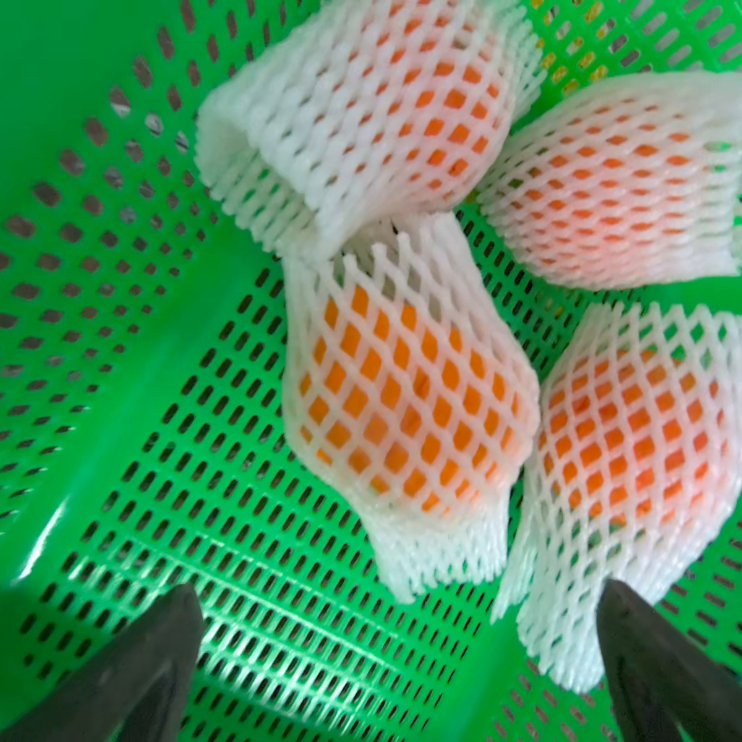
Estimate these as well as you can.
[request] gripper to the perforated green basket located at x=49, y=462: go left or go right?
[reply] Left.
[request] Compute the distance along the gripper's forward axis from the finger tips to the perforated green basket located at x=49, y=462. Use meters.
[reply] Approximately 0.044 m.
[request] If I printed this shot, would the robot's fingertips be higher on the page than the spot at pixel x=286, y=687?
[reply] Yes.
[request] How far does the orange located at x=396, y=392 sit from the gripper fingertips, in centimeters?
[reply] Approximately 4.8 cm.
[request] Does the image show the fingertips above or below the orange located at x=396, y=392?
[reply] Below.
